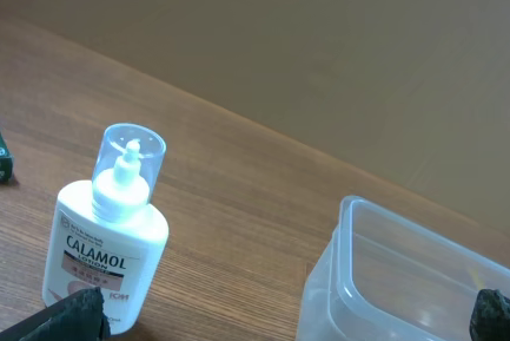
Question: Which of the image's two halves, left or right, should you print if you want the part of the container at (396, 282) in the print?
Answer: right

Question: Which direction, left or right, do you sweep the small white Calamol bottle at (110, 230) to get it farther from the gripper, as the camera sees it?
Answer: left

